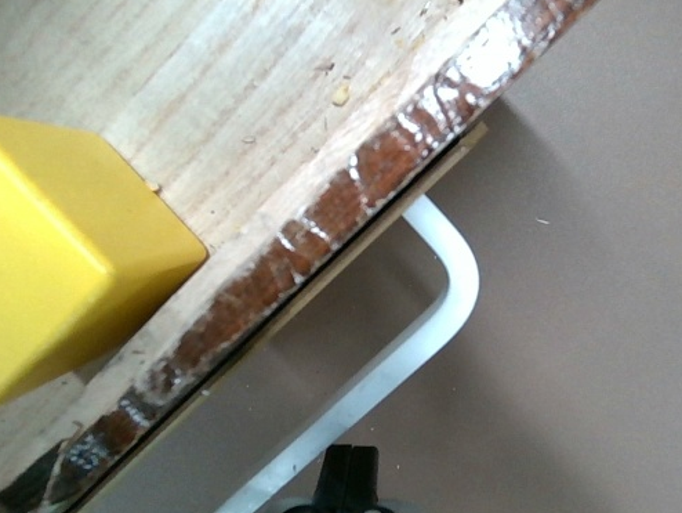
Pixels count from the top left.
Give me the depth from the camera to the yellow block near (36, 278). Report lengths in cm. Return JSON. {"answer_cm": 11.9}
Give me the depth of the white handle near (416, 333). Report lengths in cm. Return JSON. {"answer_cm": 12.8}
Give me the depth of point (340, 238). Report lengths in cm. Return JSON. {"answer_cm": 9.0}
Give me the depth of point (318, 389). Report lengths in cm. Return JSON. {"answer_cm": 28.9}
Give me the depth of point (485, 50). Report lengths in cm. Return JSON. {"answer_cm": 8.5}
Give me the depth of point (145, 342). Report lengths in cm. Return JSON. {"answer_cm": 12.8}
